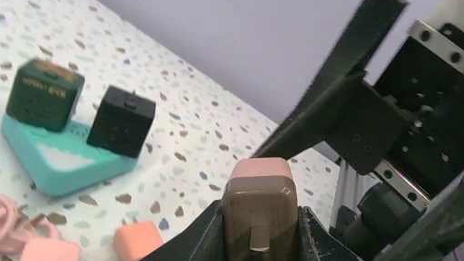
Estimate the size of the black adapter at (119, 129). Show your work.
Real span ≈ 7.8 cm
Edge pixels: (112, 152), (133, 92)
Apparent span = √((133 − 112)² + (152 − 92)²) = 64 px
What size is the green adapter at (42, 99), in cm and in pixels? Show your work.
Real span ≈ 7.4 cm
Edge pixels: (33, 125), (55, 63)
Apparent span = √((55 − 33)² + (125 − 63)²) = 66 px
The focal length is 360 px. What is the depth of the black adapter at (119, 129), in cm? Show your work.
Depth = focal length × real span / apparent span = 360 × 7.8 / 64 = 43.9 cm
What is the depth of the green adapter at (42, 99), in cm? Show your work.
Depth = focal length × real span / apparent span = 360 × 7.4 / 66 = 40.4 cm
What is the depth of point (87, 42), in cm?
63.3
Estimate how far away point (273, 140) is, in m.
0.181
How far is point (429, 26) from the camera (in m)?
0.194
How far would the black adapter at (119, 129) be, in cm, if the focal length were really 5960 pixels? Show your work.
Depth = focal length × real span / apparent span = 5960 × 7.8 / 64 = 726.4 cm
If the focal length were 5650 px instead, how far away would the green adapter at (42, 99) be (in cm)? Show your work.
Depth = focal length × real span / apparent span = 5650 × 7.4 / 66 = 633.5 cm
